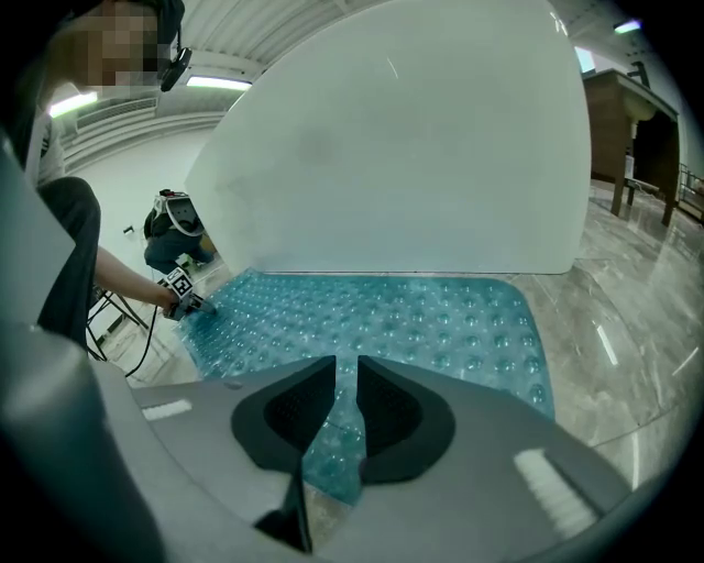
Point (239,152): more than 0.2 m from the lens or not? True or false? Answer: True.
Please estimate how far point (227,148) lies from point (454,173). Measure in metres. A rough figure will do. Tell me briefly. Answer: Around 0.61 m, point to point.
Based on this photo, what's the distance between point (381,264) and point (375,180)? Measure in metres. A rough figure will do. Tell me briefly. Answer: approx 0.18 m
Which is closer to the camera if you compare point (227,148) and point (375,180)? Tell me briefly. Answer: Should be point (375,180).
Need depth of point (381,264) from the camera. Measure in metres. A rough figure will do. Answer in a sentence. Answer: I'd say 0.39 m.
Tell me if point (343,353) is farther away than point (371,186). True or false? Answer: False.
